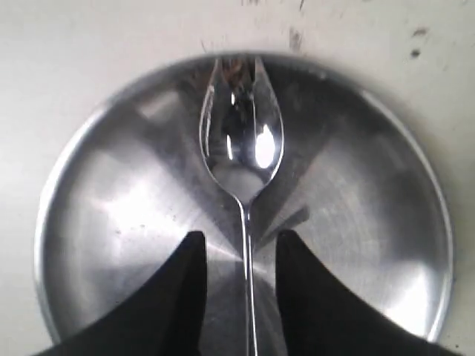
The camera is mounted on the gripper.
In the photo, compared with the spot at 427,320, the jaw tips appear higher.
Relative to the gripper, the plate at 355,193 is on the right.
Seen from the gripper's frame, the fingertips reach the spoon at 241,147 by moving 0.1 cm to the right, 1.8 cm up and 6.1 cm forward.
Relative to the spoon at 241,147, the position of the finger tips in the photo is lower.
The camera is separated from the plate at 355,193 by 18.5 cm.
